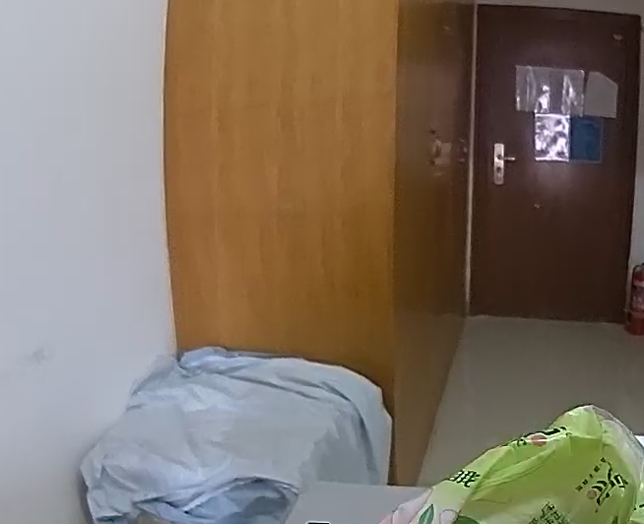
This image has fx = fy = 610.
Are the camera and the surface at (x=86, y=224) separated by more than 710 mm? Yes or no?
Yes
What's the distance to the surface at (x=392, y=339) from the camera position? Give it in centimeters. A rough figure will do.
About 143 cm
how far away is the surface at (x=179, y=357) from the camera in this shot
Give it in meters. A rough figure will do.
About 1.59 m
